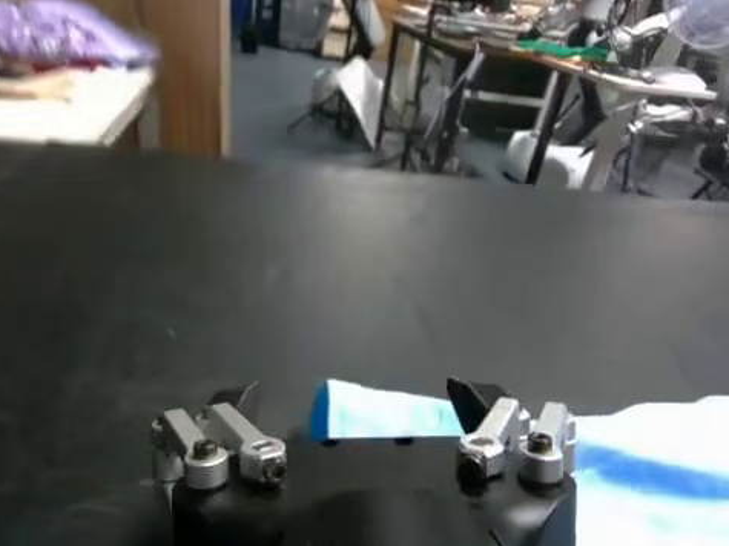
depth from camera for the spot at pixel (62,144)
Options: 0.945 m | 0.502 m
0.502 m
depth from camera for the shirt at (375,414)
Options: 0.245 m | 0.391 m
0.245 m
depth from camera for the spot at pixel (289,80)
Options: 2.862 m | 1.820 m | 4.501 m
4.501 m
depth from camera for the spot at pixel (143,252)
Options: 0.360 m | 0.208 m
0.360 m
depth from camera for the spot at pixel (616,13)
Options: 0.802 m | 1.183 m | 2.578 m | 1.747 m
2.578 m
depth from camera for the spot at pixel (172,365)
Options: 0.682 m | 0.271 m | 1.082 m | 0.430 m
0.271 m
